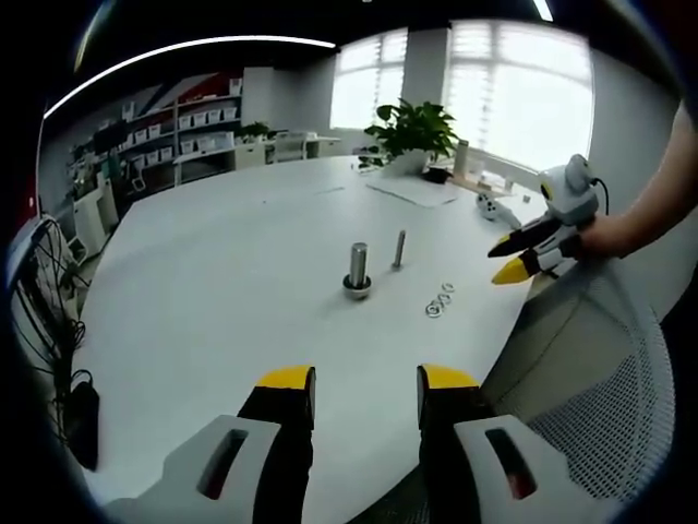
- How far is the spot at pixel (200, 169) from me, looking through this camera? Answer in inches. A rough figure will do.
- 134 in
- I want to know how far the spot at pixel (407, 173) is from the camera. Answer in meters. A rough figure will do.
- 0.96 m
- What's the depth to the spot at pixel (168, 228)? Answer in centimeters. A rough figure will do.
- 41 cm
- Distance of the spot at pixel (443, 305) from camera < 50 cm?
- yes
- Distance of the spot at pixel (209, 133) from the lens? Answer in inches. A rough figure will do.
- 129 in
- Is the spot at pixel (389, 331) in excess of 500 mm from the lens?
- no
